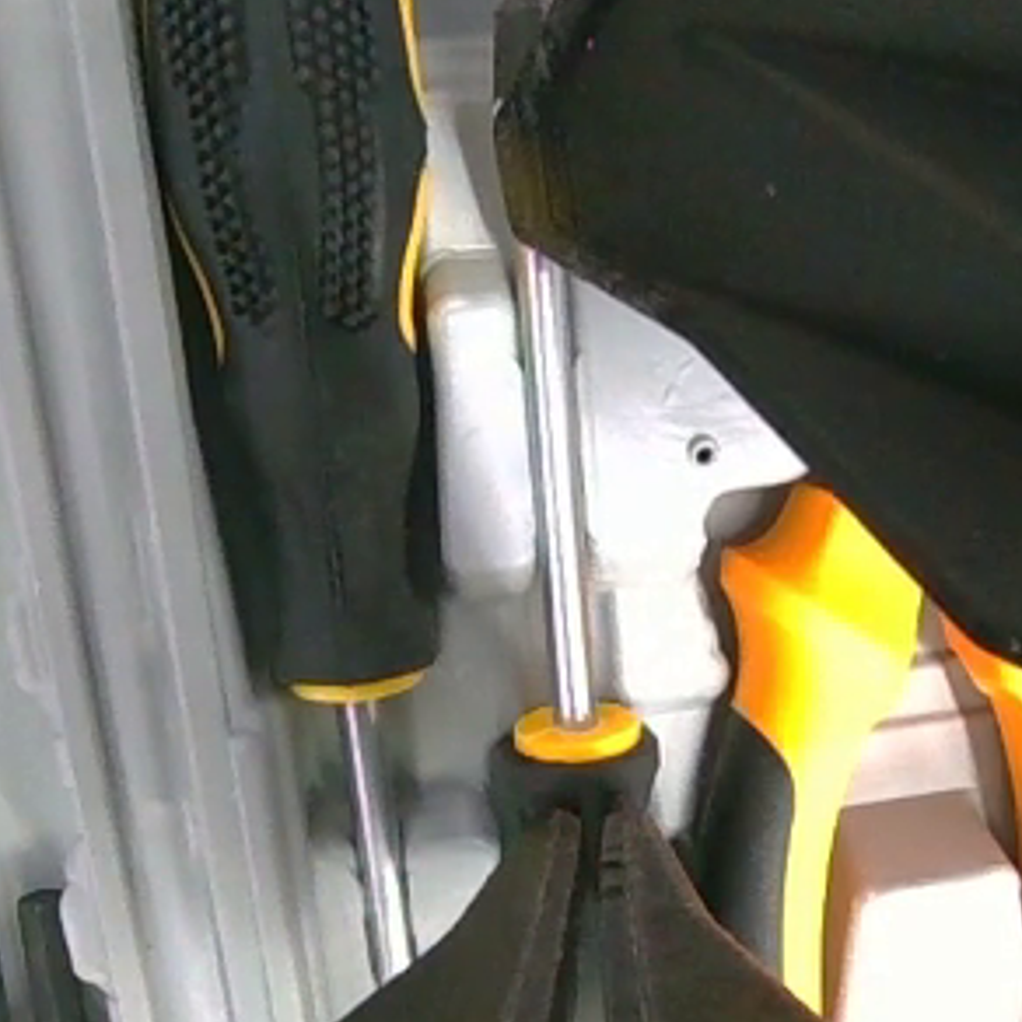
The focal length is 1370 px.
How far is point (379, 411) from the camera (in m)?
0.13
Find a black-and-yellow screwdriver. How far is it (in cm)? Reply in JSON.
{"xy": [278, 12], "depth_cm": 11.7}
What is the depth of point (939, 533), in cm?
8.8
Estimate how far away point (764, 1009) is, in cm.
9.0
